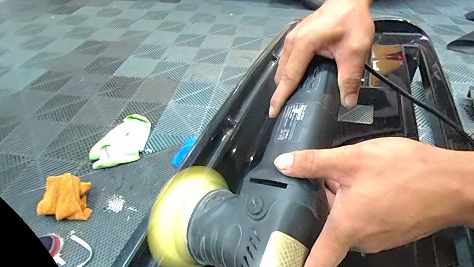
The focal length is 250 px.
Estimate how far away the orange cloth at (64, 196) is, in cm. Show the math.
Endpoints: (36, 210), (92, 210)
Actual span ~ 17.7 cm
Span in the image = 92 - 36 = 56 px
Distance = focal length * actual span / span in the image = 250 * 17.7 / 56 = 79.0 cm
